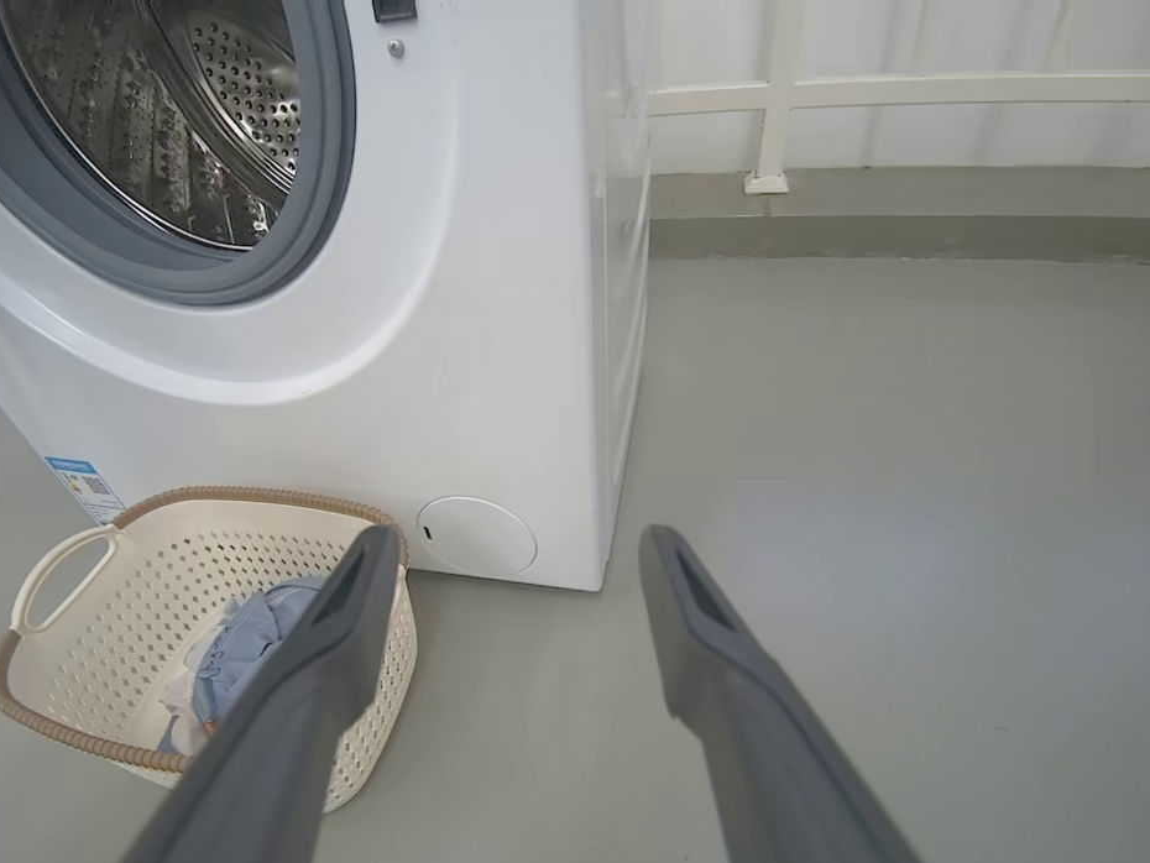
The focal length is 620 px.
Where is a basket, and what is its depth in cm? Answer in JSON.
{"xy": [210, 545], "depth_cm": 55.7}
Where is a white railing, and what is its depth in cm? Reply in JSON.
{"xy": [782, 94], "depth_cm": 92.3}
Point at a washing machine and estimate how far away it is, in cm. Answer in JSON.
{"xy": [298, 270], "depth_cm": 40.9}
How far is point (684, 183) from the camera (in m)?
1.083
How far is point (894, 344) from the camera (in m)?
0.765
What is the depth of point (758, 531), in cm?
57.2
